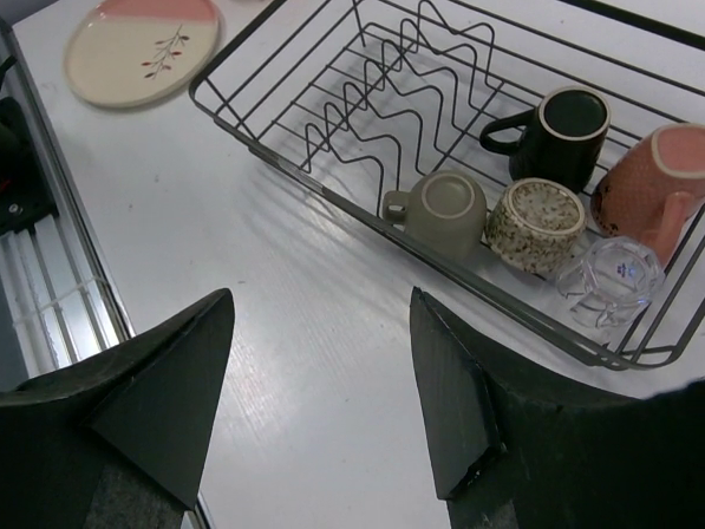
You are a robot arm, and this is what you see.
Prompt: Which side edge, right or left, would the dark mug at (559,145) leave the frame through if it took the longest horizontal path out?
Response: left

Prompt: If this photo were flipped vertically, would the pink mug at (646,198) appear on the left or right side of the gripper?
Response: right

